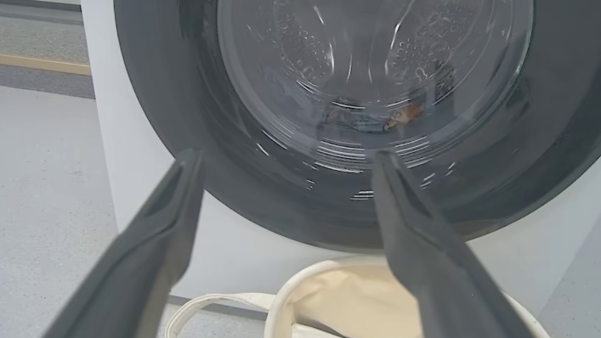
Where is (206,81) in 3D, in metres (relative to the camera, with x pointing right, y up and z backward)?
(-0.105, 0.100, -0.469)

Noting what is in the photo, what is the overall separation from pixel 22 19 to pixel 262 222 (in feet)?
4.497

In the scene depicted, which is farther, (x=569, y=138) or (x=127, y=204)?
(x=127, y=204)

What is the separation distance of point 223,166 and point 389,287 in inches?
10.72

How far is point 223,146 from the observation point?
49.4 centimetres

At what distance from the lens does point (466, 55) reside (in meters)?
0.434

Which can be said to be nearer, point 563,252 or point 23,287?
point 563,252

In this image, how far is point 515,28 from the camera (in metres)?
0.397

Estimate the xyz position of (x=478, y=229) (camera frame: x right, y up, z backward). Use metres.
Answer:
(0.202, -0.069, -0.468)

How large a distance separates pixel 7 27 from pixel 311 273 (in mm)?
1471

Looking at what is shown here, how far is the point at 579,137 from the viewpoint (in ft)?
1.302

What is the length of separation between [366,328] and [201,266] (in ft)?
0.876

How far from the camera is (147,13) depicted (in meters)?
0.412

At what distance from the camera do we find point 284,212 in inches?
20.33

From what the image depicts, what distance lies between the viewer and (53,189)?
37.36 inches

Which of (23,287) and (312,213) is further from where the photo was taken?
(23,287)

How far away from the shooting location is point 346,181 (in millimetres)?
506

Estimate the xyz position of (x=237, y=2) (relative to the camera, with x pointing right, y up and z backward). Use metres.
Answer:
(-0.067, 0.181, -0.441)

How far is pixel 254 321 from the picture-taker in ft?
2.248

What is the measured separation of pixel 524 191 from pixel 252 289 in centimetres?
42.6

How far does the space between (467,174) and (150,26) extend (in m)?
0.378
